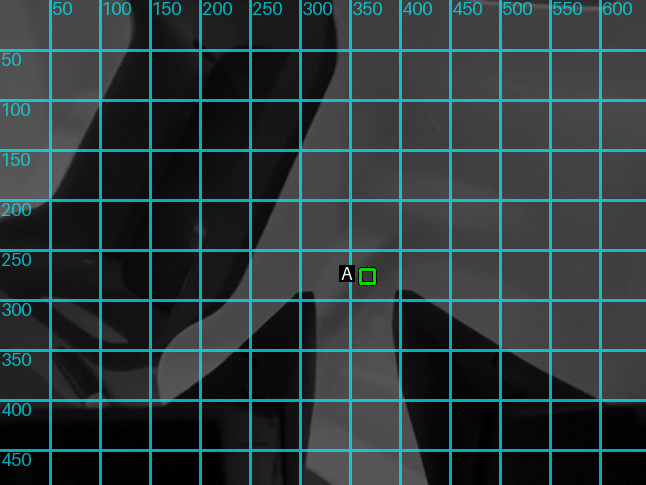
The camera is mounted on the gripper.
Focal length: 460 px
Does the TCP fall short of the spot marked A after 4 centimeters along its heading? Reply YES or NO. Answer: YES
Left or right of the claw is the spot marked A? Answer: Right
